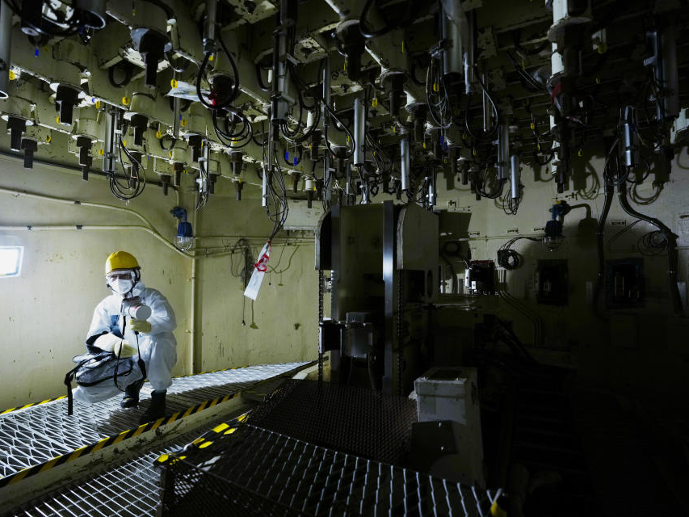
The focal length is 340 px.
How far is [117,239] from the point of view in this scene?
16.0 ft

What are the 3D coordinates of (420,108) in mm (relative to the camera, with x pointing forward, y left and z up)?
(2644, -587, 1155)

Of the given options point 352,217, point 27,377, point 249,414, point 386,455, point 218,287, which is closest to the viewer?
point 386,455

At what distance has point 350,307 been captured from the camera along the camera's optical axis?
105 inches

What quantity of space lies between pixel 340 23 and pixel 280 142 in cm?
267

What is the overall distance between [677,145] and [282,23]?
457 cm

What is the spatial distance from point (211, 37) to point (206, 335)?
16.0 ft

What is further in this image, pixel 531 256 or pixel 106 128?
pixel 531 256

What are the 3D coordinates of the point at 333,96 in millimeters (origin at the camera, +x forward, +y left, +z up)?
(3313, 98, 1556)

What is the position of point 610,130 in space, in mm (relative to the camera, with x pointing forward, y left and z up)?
(4025, -3155, 1519)

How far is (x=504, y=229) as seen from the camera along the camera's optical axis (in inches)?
195

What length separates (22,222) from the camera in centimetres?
409

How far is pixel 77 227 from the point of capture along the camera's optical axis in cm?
452

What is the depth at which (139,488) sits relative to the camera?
1.94 meters

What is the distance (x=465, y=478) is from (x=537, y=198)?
4.26 m

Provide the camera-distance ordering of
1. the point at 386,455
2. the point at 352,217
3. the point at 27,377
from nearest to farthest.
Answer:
the point at 386,455
the point at 352,217
the point at 27,377

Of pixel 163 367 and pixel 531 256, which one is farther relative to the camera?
pixel 531 256

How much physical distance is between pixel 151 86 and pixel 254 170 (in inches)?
136

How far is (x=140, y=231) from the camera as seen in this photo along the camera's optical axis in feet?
16.9

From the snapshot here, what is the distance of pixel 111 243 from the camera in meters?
4.83

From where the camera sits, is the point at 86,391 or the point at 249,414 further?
the point at 86,391

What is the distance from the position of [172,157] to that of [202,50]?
7.18ft

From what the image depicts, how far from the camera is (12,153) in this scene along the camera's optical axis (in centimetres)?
400
